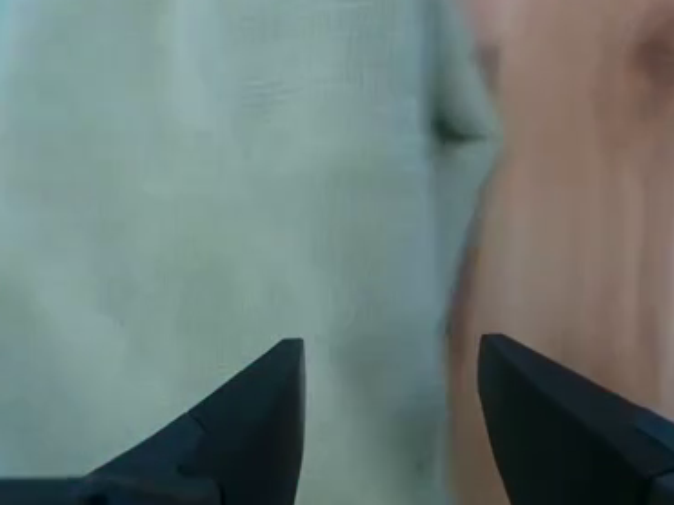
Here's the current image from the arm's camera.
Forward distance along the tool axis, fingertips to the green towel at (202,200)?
2.4 inches
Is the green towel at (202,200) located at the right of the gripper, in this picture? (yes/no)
No
